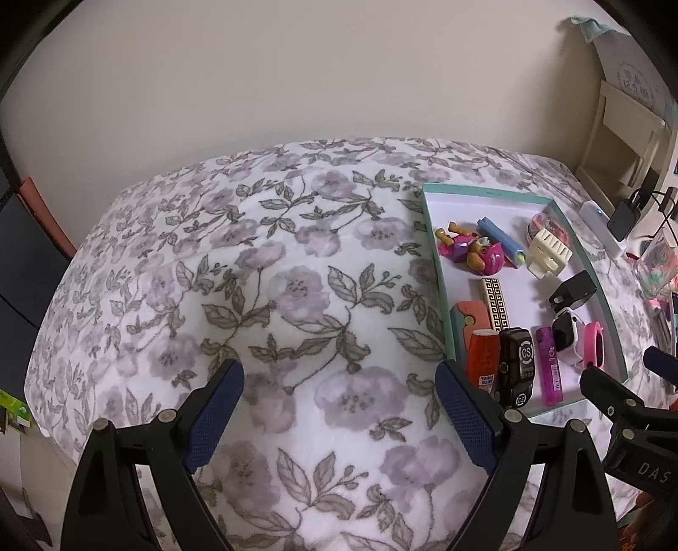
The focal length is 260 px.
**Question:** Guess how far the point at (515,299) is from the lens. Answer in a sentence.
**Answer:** It's about 0.241 metres away.

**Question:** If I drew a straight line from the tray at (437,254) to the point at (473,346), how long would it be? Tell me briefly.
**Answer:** Just about 0.109 metres.

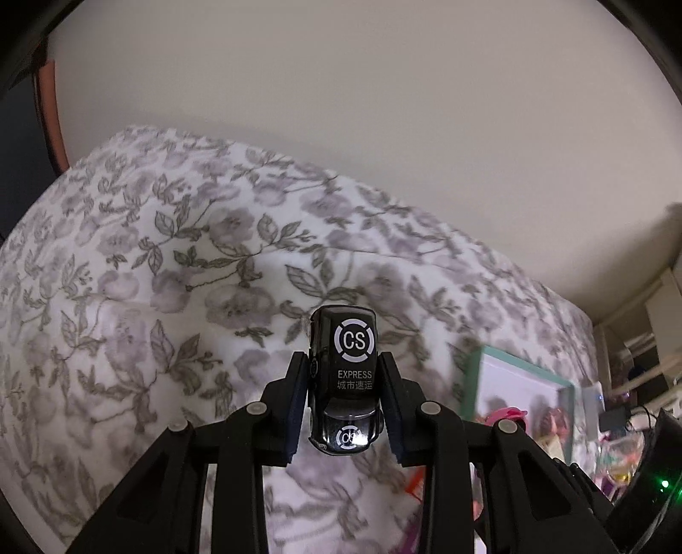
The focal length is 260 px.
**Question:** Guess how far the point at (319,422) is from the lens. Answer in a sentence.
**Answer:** It's about 0.105 metres away.

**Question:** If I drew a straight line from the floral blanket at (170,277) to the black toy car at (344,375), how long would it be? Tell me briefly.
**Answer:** Just about 0.251 metres.

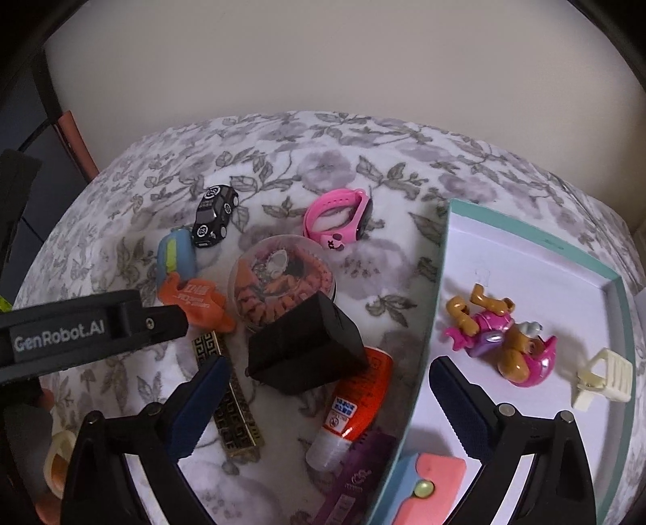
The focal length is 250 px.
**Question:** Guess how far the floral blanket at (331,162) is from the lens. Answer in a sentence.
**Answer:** It's about 0.259 metres away.

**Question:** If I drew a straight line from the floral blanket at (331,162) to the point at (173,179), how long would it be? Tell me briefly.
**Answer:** Just about 0.242 metres.

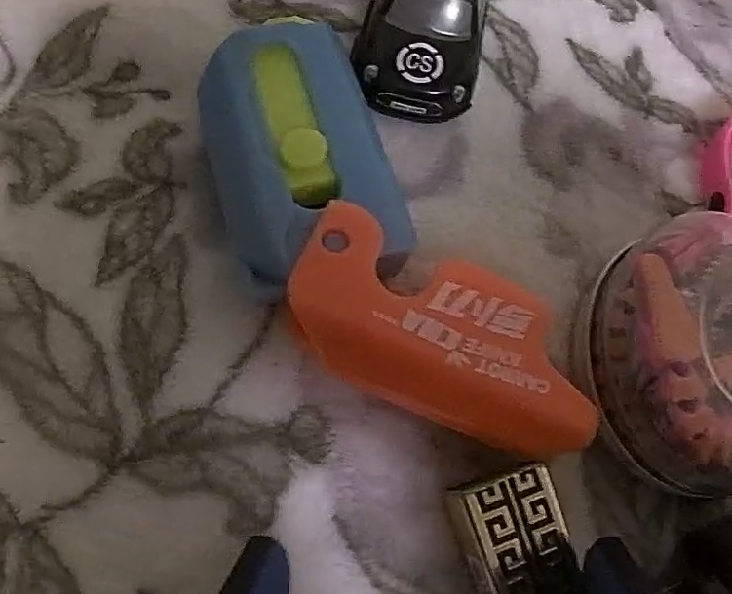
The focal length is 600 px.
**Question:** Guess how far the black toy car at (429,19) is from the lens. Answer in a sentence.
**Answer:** It's about 0.145 metres away.

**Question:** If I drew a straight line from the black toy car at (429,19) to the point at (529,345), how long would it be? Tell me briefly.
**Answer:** Just about 0.089 metres.

